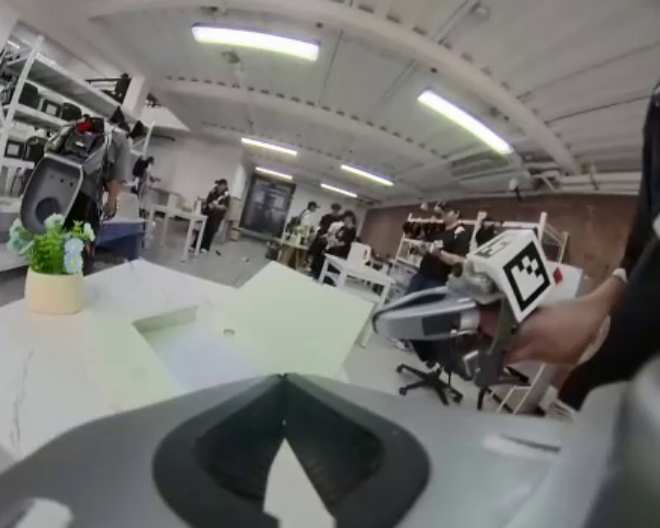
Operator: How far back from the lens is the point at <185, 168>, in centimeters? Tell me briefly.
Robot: The depth of the point at <185, 168> is 434.6 cm.
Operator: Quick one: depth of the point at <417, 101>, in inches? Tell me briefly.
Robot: The point at <417, 101> sits 97.1 in from the camera.
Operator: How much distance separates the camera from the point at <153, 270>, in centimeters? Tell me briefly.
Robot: Measured from the camera, the point at <153, 270> is 61.3 cm away.
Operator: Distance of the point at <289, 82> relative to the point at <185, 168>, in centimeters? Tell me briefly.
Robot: Straight-line distance, the point at <185, 168> to the point at <289, 82>: 334.1 cm.
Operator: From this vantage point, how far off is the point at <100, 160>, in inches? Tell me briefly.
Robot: From the lens, the point at <100, 160> is about 33.8 in away.
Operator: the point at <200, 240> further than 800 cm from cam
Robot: no
